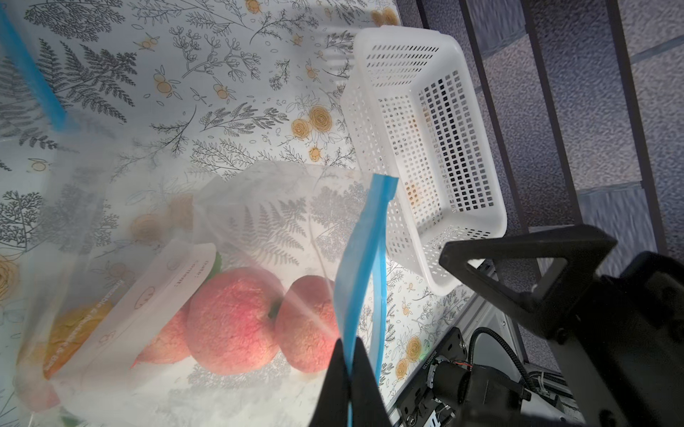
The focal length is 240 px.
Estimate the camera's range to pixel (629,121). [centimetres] The depth is 37.1 centimetres.
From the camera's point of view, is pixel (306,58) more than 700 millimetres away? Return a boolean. False
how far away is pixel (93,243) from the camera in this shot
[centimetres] 21.8 centimetres or so.
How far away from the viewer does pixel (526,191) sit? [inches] Depth: 19.9 inches.
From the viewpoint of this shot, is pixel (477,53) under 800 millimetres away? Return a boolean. True
